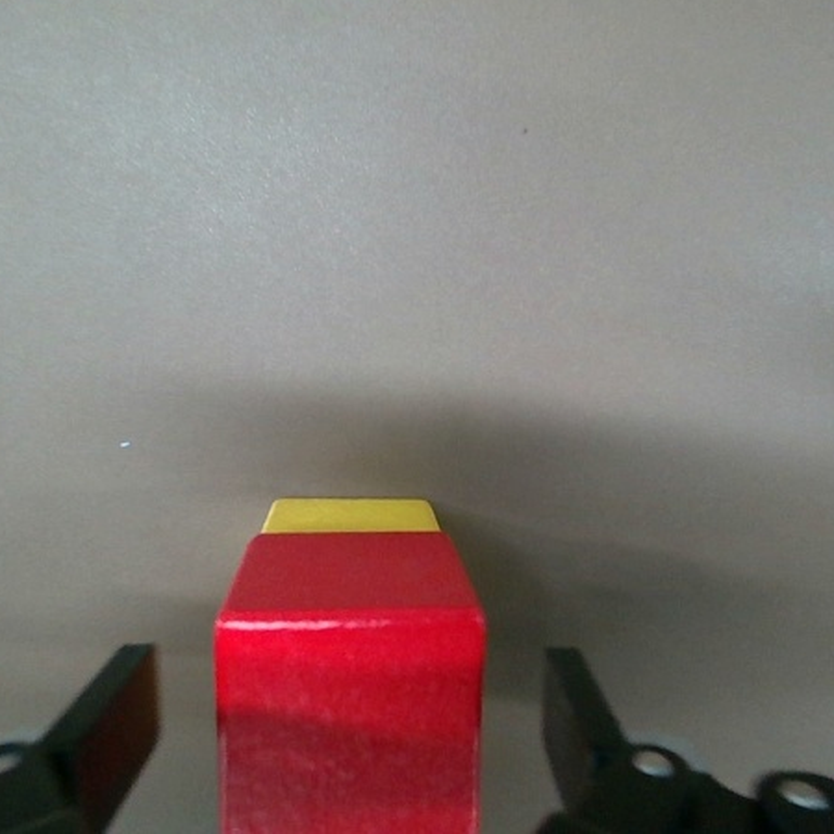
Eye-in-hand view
The z-distance from the camera to the red block at column 351, row 694 is 13.7 centimeters.
